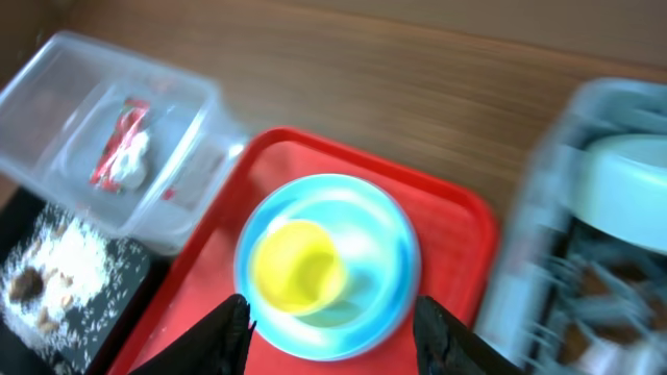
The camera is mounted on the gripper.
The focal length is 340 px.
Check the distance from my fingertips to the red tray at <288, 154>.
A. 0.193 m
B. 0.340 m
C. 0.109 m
B. 0.340 m

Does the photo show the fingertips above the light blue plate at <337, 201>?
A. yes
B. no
B. no

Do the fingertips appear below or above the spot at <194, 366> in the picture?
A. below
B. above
B. above

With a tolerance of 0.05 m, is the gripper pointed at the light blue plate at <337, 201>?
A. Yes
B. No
B. No

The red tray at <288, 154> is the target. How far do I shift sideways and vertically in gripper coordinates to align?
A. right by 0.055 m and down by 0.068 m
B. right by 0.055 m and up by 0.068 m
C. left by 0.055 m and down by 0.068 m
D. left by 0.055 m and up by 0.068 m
C. left by 0.055 m and down by 0.068 m

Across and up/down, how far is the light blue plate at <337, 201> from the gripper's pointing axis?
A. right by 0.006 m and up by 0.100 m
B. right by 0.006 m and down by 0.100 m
B. right by 0.006 m and down by 0.100 m

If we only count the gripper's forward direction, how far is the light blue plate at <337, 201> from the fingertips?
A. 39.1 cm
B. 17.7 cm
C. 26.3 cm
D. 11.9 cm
C. 26.3 cm

